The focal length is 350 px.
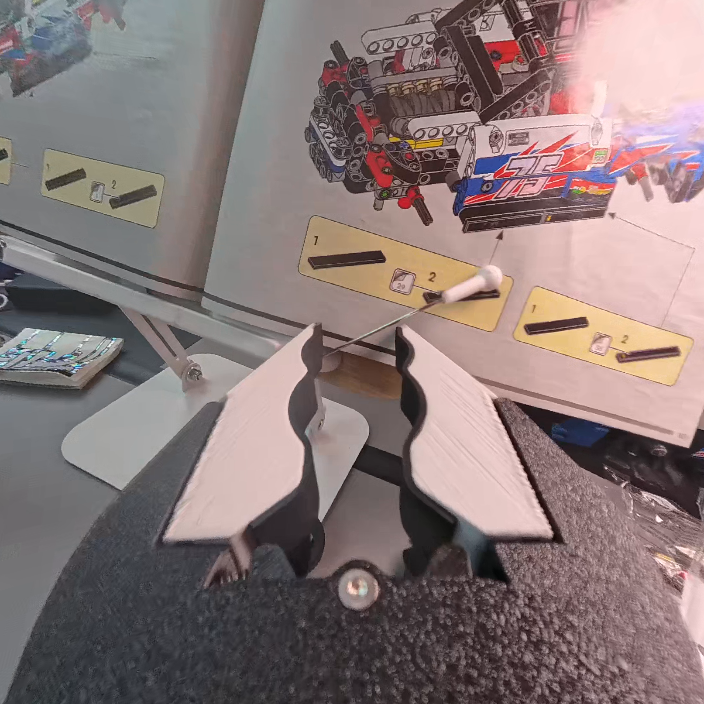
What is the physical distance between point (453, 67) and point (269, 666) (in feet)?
0.567

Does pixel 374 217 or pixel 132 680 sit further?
pixel 374 217

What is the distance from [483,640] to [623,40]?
0.615ft

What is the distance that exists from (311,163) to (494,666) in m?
0.154

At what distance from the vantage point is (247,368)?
1.301 ft

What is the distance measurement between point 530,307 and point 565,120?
68 millimetres

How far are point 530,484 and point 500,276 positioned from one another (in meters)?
0.093

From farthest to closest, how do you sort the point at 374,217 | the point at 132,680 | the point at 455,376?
the point at 374,217 → the point at 455,376 → the point at 132,680

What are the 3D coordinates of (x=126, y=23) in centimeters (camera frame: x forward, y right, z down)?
(16.0, -9.7, -14.2)

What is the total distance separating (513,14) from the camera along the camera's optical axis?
4.93 inches

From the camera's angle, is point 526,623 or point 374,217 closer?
point 526,623

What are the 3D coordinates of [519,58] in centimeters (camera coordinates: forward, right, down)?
(12.8, 6.0, -10.5)

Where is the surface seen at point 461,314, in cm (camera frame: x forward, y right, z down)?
(14.5, 4.6, -1.5)

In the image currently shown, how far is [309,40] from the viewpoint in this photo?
0.135 meters

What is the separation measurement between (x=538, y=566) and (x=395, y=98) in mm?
151

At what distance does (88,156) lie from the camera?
17.3 cm

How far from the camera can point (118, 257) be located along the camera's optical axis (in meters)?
0.172

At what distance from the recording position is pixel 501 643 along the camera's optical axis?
0.045 m

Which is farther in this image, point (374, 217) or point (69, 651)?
point (374, 217)

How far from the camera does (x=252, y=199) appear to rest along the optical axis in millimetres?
147

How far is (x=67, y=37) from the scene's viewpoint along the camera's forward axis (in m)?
0.175

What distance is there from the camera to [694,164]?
0.131 metres

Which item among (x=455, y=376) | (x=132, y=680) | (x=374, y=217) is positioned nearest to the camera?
(x=132, y=680)
